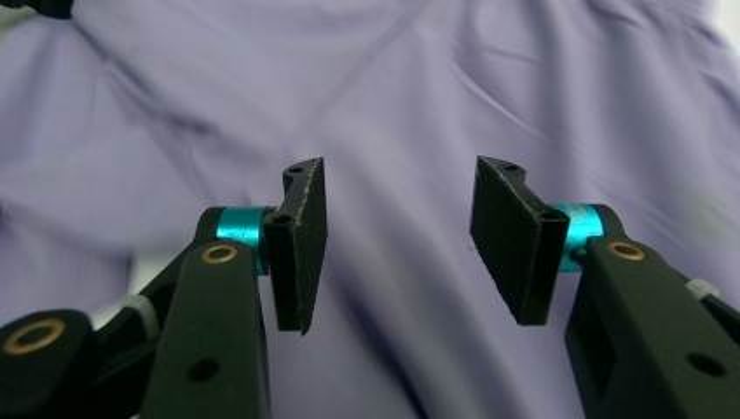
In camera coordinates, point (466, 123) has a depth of 0.181 metres.
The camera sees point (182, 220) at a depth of 0.155 metres.
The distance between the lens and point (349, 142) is 0.175 metres.
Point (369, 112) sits 0.185 metres from the camera.
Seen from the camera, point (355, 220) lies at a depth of 0.154 metres.
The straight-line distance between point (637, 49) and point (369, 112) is 0.155 metres.
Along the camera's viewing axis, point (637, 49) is 0.207 metres out.
